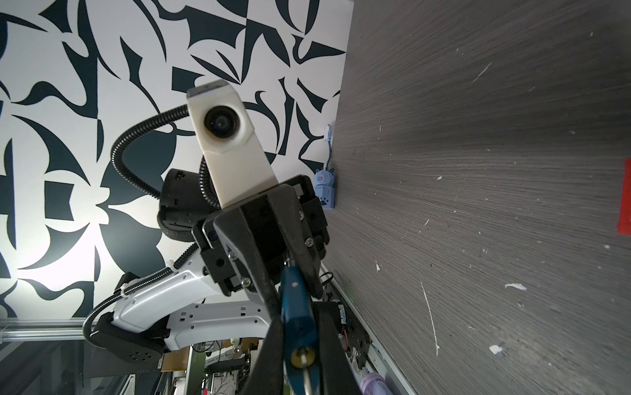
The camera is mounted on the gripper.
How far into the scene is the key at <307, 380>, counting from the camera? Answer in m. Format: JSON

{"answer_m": 0.063}

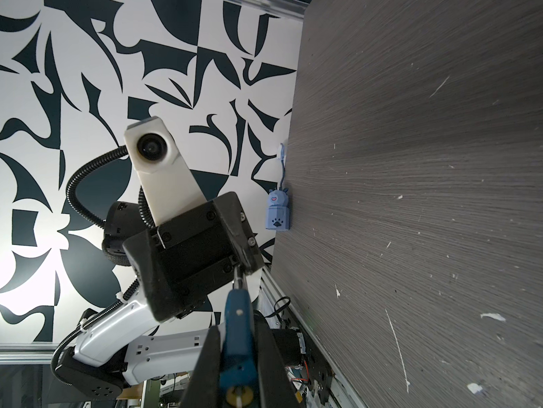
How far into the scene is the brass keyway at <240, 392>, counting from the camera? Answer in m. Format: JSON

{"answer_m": 0.060}

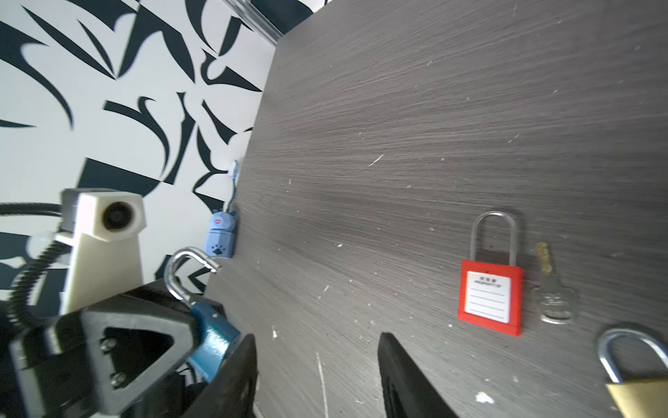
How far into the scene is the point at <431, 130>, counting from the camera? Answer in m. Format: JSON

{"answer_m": 0.265}

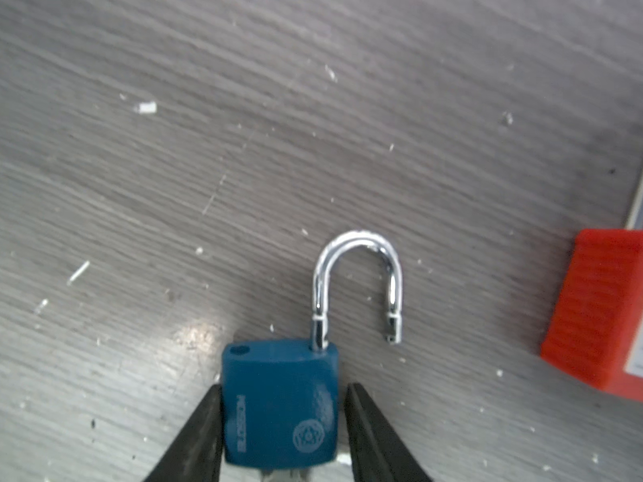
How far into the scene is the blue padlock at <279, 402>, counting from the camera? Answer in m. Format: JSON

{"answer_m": 0.080}

